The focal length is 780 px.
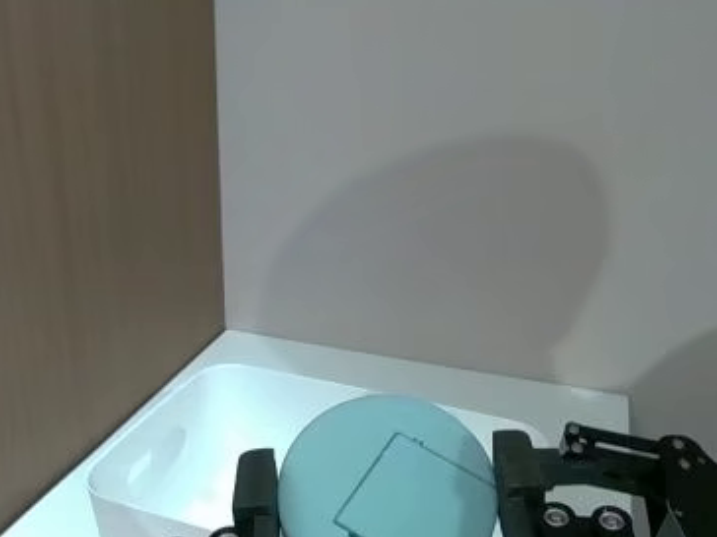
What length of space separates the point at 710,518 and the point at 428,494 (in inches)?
6.46

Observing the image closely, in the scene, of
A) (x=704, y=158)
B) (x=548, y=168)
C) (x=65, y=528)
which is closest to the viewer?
(x=65, y=528)

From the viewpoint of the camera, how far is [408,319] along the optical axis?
2.988ft

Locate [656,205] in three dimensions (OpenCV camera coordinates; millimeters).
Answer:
(299, -64, 777)

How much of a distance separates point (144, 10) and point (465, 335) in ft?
1.61

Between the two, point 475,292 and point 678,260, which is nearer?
point 678,260

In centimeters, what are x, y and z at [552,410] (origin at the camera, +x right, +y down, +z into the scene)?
(20.7, 15.0, 84.2)

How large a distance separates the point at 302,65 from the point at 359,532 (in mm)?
724

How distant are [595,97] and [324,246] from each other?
34.6cm

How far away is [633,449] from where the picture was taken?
1.052 ft

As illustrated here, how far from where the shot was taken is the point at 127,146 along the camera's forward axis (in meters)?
0.74

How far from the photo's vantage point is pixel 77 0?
636mm

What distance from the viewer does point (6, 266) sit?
24.00 inches

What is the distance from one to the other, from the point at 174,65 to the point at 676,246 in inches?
21.57

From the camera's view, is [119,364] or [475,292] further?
[475,292]

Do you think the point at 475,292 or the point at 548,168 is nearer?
the point at 548,168

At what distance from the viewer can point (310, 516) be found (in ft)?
0.58

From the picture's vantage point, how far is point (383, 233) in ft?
2.89

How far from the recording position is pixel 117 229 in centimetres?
74.5

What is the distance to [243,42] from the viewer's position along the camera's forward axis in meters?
0.85

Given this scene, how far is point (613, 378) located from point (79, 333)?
1.829ft

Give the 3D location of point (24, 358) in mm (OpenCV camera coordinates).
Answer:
(-278, 75, 648)

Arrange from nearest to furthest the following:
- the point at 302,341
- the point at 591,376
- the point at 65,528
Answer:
the point at 65,528, the point at 591,376, the point at 302,341
